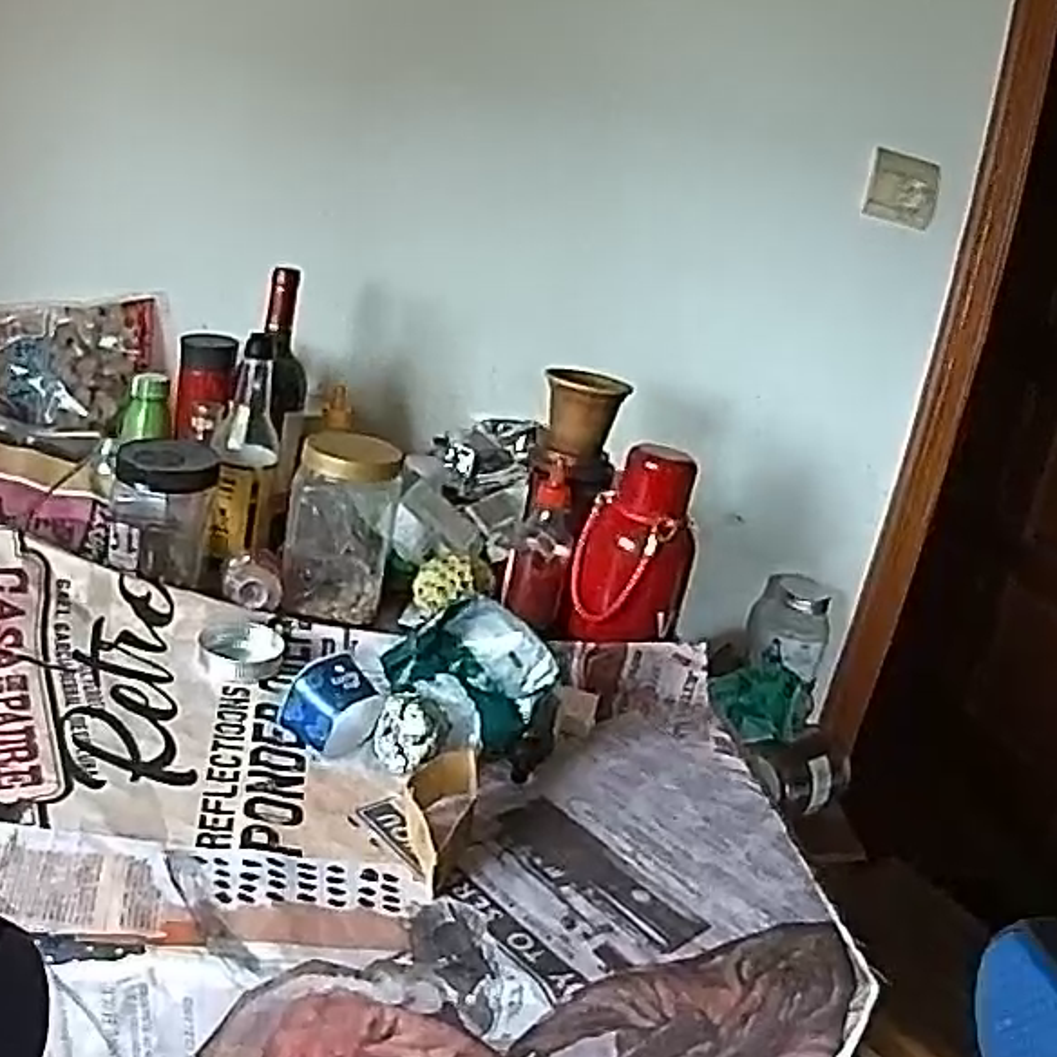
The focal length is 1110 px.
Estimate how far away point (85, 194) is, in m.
1.061
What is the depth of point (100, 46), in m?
0.996
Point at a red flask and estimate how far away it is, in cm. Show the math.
Location: (632, 545)
Endpoints: (621, 642), (649, 445)
Size in the image = √((649 - 621)² + (642 - 445)²) = 199 px
Physical size ≈ 17.4 cm
Distance from the camera = focal length × physical size / size in the image = 1110 × 17.4 / 199 = 97.1 cm
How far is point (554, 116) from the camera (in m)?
1.104
